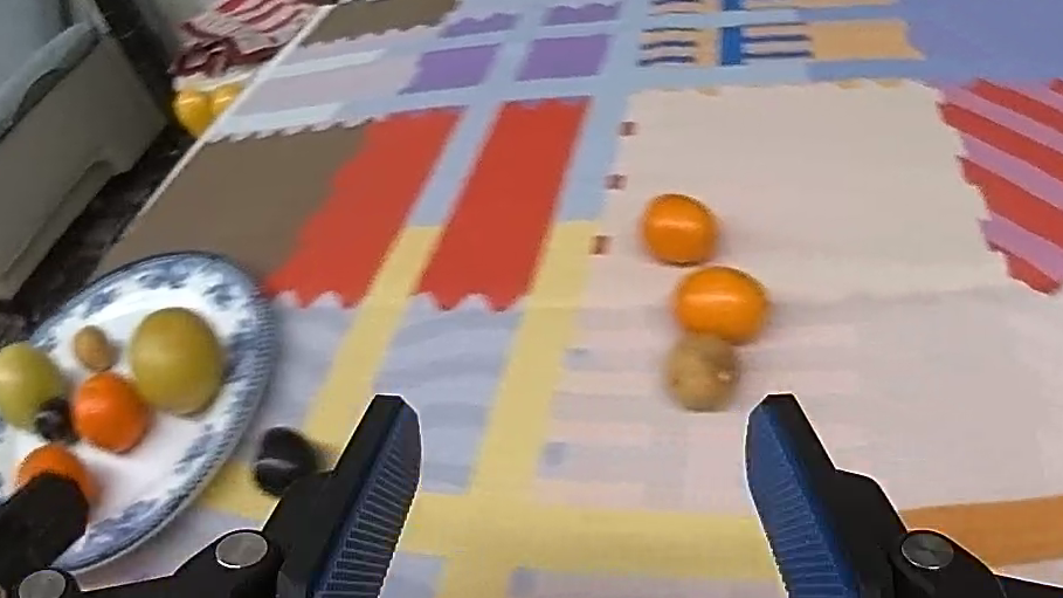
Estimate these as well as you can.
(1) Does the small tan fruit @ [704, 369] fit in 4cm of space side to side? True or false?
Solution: true
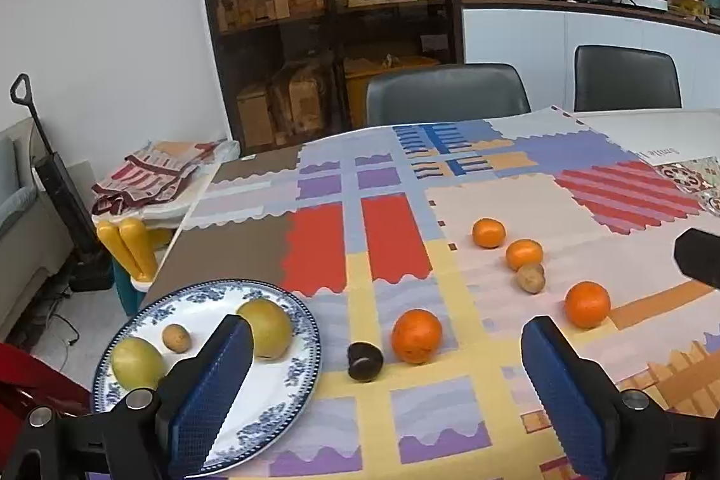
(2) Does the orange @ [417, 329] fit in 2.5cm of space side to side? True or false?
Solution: false
